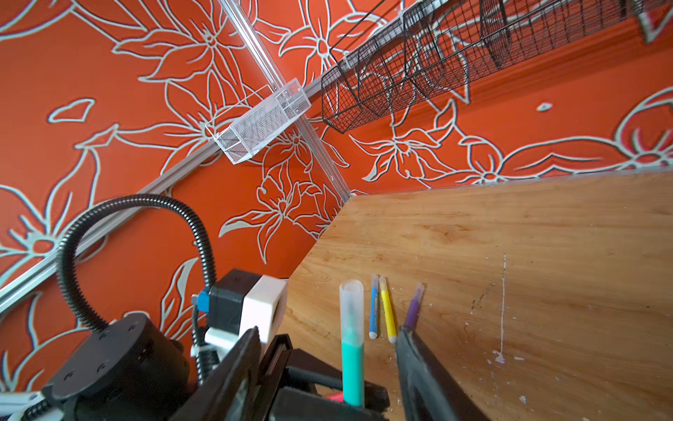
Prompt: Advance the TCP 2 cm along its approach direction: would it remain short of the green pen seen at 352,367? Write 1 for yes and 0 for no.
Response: 1

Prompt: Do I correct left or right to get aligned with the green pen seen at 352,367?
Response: Right

